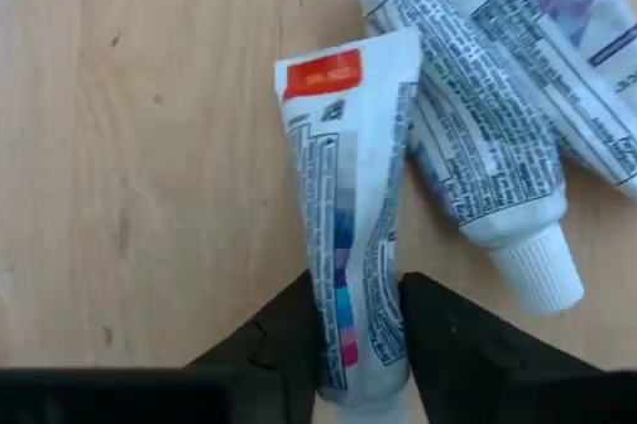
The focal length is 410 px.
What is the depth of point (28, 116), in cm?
10.1
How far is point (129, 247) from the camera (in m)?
0.102
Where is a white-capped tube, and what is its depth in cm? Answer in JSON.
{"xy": [565, 30], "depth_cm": 9.0}
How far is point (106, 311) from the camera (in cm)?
10.1
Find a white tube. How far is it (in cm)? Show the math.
Location: (344, 86)
Edges: (348, 44), (348, 404)
Apparent span = 404 - 44 = 360 px
True span: about 7.6 cm
Distance from the camera = focal length * true span / apparent span = 410 * 7.6 / 360 = 8.7 cm
